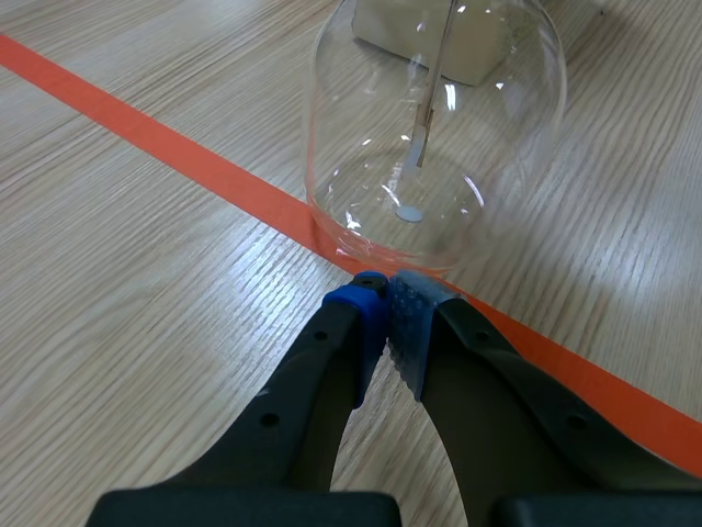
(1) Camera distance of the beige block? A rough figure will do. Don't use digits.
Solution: Ten inches
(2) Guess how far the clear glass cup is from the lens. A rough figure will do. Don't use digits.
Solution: Ten inches
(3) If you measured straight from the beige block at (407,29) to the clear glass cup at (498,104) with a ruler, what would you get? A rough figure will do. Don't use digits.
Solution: Three inches
